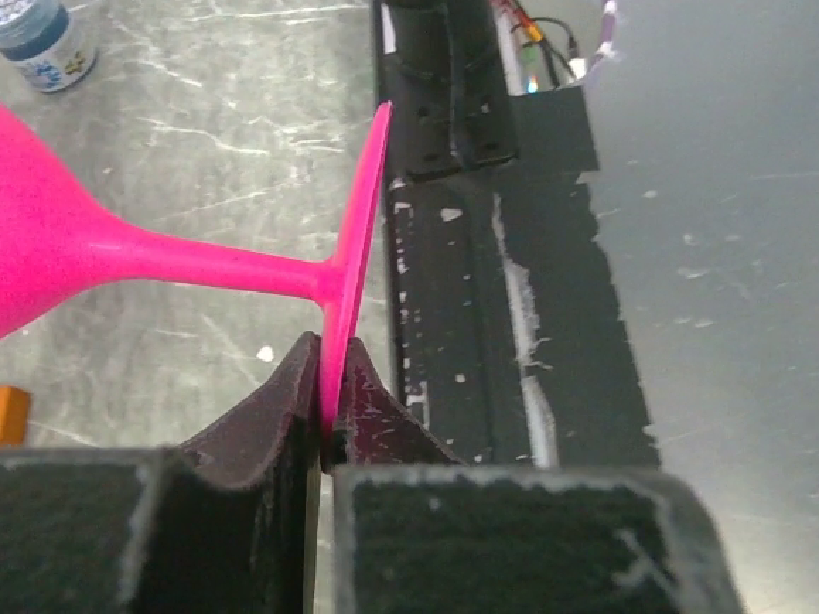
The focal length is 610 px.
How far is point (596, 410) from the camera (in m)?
0.28
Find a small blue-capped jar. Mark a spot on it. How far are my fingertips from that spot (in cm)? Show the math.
Where the fingertips would meet: at (335, 350), depth ≈ 14.9 cm
Small blue-capped jar: at (37, 33), depth ≈ 48.1 cm
Ahead = object depth − fingertip depth = 48.1 − 14.9 = 33.2 cm
Right of the fingertips ≈ -25.1 cm
Down from the fingertips ≈ -21.2 cm
Total distance = √(ahead² + right² + down²) = √(33.2² + (-25.1)² + (-21.2)²) = 46.7 cm
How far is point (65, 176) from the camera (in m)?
0.13
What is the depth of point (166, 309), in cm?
38.6
